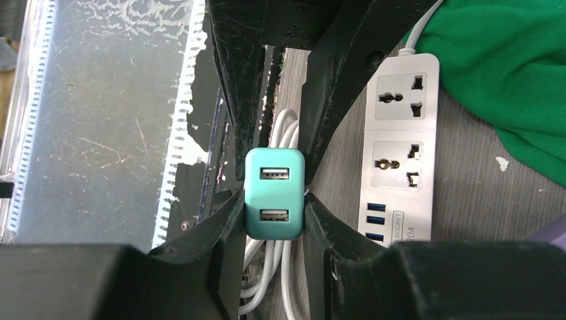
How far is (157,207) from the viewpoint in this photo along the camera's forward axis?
35.0 cm

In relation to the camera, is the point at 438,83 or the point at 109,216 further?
the point at 109,216

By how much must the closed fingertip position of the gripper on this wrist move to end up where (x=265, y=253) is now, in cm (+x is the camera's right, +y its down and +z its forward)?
(-0.9, 6.1, 10.3)

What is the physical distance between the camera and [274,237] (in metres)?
0.12

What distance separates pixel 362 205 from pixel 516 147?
0.356ft

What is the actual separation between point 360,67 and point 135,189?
13.54 inches

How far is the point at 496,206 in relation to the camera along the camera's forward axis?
0.660ft

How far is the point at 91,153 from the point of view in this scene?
1.385 feet

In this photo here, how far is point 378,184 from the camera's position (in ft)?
0.69

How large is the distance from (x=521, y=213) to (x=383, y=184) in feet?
0.30

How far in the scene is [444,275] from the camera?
31 mm

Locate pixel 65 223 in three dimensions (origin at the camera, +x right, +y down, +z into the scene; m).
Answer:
(-0.326, 0.091, 0.435)

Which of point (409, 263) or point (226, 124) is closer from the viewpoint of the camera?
point (409, 263)

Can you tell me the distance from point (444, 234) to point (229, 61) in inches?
7.83

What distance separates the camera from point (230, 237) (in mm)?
100

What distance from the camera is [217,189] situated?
1.025ft

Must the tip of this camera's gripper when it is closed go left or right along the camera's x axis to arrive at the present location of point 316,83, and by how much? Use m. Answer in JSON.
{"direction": "right", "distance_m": 0.022}

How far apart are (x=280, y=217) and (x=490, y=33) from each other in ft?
0.61

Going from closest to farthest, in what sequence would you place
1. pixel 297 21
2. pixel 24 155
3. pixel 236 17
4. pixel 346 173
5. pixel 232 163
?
pixel 236 17 < pixel 297 21 < pixel 346 173 < pixel 232 163 < pixel 24 155

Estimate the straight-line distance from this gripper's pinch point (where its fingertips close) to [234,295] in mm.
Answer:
50

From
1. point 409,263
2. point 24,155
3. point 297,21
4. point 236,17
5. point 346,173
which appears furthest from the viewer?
point 24,155

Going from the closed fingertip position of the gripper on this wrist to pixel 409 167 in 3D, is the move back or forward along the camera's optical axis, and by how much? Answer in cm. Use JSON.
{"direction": "forward", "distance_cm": 5.2}

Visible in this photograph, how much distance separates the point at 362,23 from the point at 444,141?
0.519ft

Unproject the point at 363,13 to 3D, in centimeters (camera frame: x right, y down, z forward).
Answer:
(2.9, -5.2, 9.9)

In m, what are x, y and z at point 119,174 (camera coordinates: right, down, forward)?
(-0.215, 0.015, 0.387)

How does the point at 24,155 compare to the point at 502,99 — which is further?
the point at 24,155

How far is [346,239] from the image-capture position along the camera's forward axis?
0.276ft
